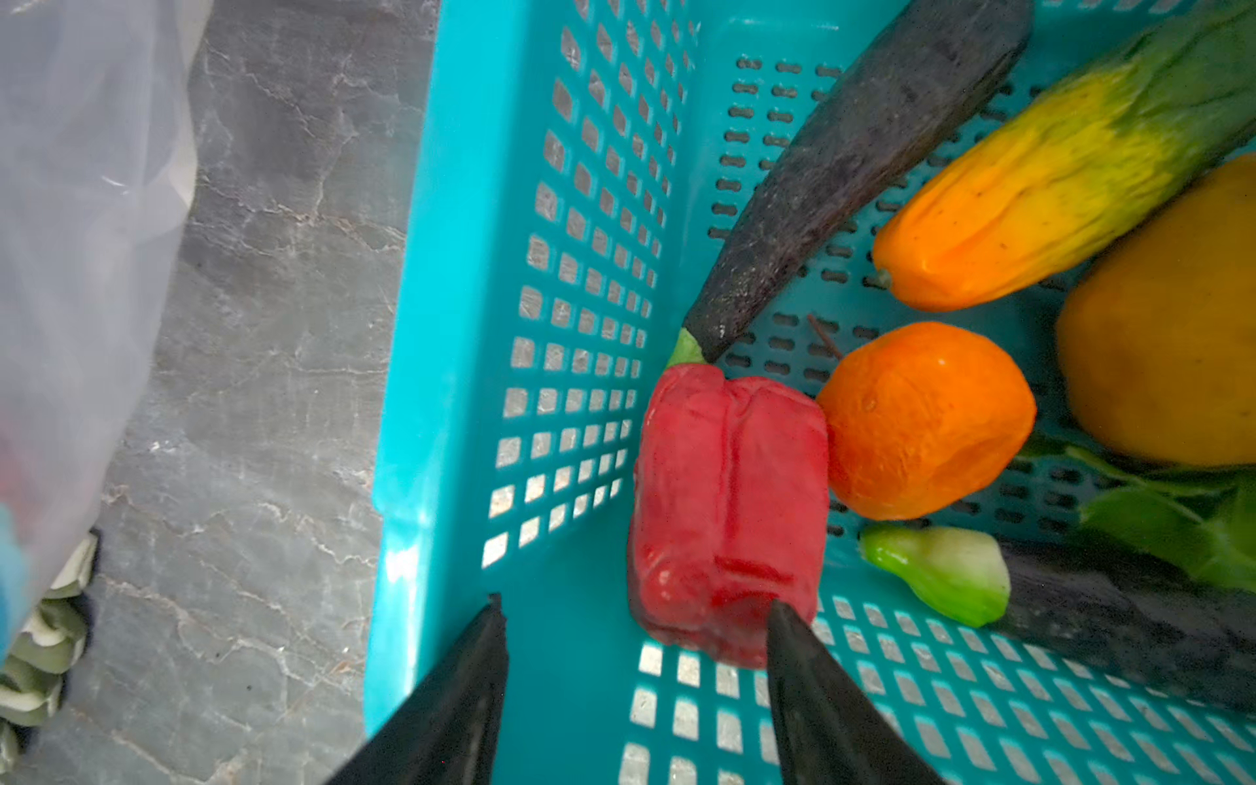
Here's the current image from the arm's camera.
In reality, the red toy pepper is 1.9 in wide.
